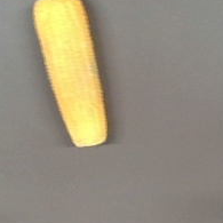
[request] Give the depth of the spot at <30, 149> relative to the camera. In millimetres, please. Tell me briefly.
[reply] The distance from the camera to the spot at <30, 149> is 507mm.
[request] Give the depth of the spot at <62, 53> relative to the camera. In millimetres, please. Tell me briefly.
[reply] The distance from the camera to the spot at <62, 53> is 444mm.
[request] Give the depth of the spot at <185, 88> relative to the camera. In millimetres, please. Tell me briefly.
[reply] The distance from the camera to the spot at <185, 88> is 488mm.
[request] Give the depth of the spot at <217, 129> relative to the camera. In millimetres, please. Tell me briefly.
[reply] The distance from the camera to the spot at <217, 129> is 494mm.
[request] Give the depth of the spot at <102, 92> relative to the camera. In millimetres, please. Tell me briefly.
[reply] The distance from the camera to the spot at <102, 92> is 493mm.
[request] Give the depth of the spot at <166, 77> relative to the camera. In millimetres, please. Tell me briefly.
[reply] The distance from the camera to the spot at <166, 77> is 487mm.
